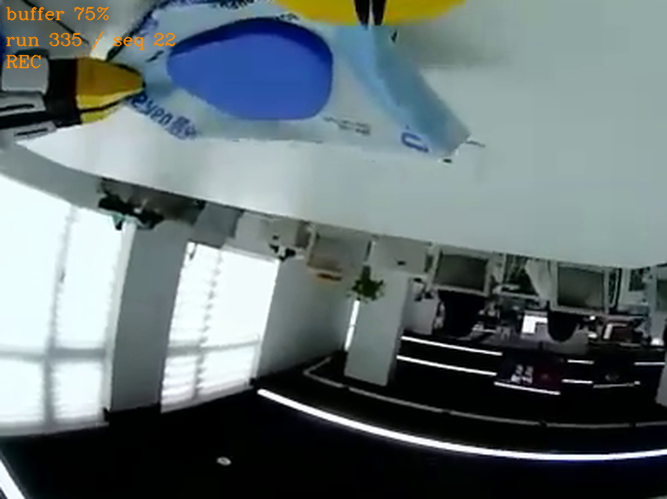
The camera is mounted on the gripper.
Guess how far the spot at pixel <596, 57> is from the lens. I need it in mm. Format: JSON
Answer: {"answer_mm": 117}
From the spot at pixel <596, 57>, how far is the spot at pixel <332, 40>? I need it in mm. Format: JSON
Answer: {"answer_mm": 125}
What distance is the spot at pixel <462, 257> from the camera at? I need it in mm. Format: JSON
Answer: {"answer_mm": 2545}
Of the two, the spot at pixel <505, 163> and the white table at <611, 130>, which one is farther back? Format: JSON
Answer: {"answer": "spot at pixel <505, 163>"}
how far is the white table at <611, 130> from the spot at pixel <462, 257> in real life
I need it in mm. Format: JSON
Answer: {"answer_mm": 2498}
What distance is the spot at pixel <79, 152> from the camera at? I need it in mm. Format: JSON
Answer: {"answer_mm": 797}
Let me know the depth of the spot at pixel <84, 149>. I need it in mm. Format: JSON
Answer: {"answer_mm": 713}
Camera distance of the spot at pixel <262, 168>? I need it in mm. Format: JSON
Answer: {"answer_mm": 493}
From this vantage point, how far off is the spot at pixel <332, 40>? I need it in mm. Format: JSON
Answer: {"answer_mm": 135}
